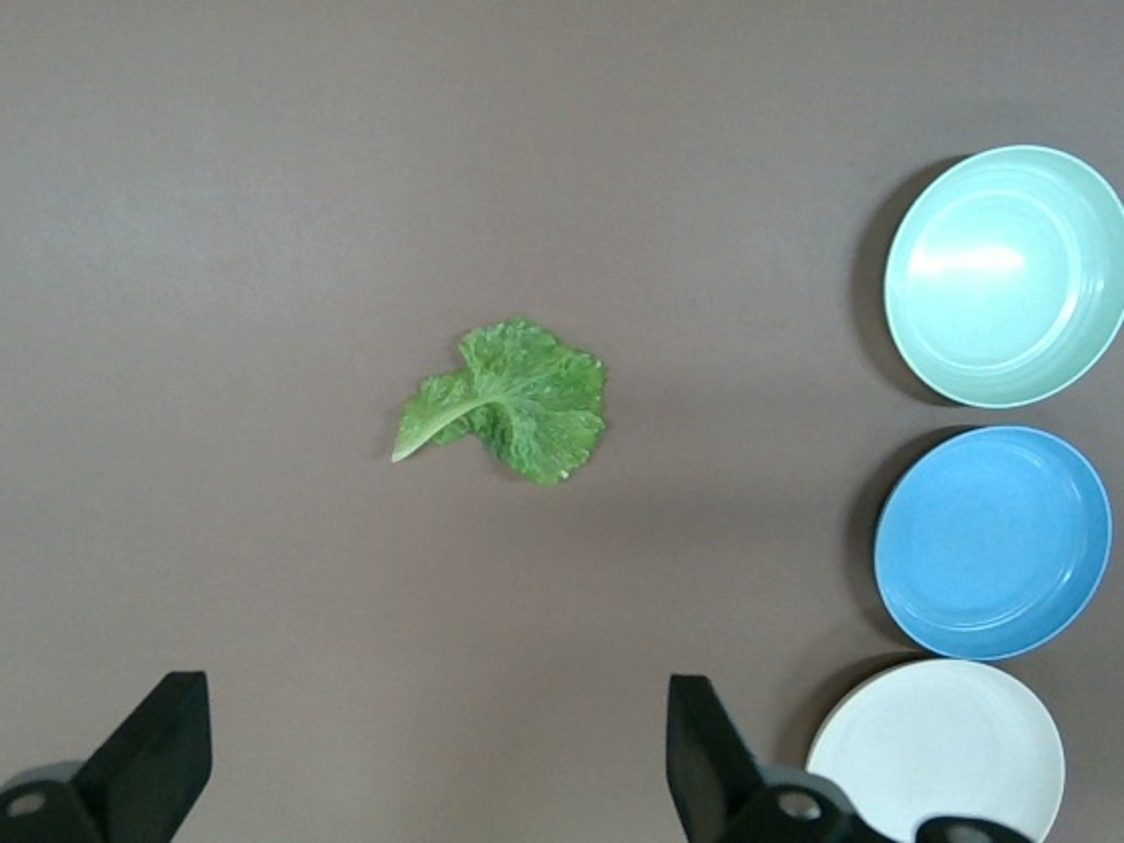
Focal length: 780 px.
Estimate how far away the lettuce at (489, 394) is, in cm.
61.0
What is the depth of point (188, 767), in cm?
14.3
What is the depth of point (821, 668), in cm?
66.4
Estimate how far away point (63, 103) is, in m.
0.565
